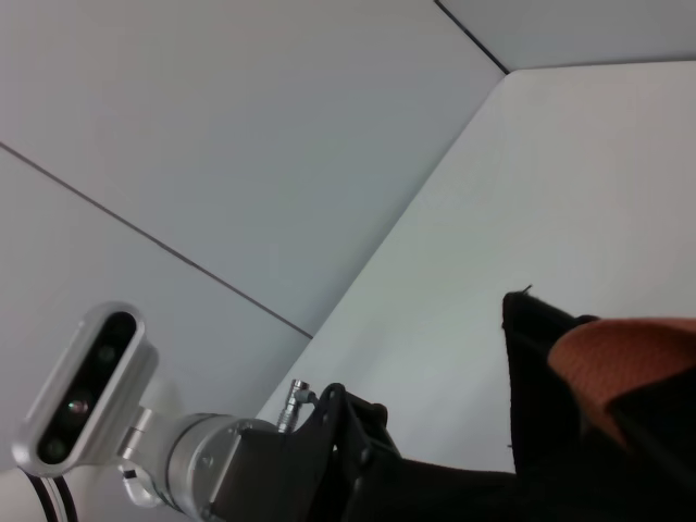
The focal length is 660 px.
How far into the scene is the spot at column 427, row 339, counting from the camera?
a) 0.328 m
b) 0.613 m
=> b) 0.613 m
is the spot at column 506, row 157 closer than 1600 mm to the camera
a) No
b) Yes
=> b) Yes
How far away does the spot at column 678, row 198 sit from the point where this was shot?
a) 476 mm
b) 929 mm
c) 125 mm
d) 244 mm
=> a) 476 mm
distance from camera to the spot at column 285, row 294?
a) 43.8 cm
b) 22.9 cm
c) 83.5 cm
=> c) 83.5 cm
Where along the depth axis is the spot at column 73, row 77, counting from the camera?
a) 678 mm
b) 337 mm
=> a) 678 mm
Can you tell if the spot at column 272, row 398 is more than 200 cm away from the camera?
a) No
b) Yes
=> a) No
